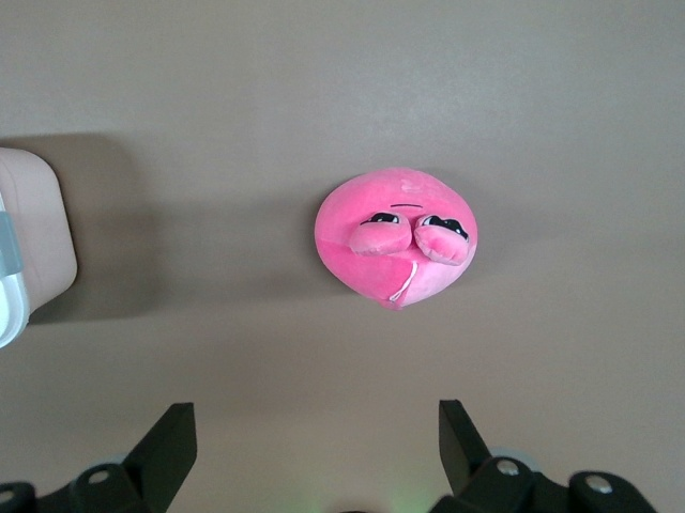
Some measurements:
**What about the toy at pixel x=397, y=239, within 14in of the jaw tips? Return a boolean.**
true

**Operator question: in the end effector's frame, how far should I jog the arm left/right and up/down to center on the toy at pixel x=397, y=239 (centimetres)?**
right 5.9cm, up 5.2cm

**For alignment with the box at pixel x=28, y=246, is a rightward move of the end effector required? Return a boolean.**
false

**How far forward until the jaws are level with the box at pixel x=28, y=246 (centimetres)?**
roughly 29.3cm

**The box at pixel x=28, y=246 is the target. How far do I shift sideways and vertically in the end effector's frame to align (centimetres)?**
left 33.2cm, up 3.9cm

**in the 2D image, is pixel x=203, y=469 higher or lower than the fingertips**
lower

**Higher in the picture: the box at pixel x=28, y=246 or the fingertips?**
the box at pixel x=28, y=246

